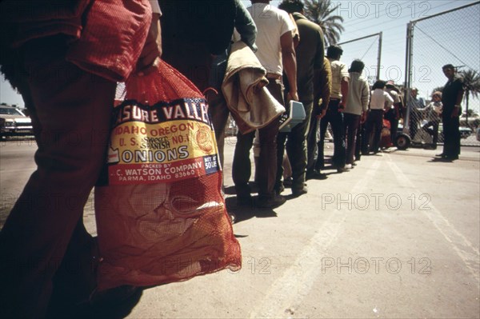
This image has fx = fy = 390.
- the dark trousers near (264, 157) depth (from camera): 2.87 m
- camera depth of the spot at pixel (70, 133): 1.34 m
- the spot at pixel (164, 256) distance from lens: 1.44 m
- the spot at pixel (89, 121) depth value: 1.36 m
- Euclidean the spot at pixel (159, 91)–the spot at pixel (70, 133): 0.37 m
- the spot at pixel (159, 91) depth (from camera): 1.52 m
